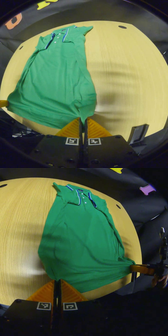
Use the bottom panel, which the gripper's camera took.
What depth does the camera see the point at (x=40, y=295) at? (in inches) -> Roughly 3 inches.
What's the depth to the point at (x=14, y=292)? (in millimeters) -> 121 millimeters or so.
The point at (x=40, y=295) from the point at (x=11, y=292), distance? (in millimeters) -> I'd say 179 millimeters.
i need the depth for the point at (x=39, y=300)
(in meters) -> 0.06 meters, roughly.
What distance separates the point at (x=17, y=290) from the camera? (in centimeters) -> Roughly 13 centimeters.
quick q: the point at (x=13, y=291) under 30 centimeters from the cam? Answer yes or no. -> Yes.
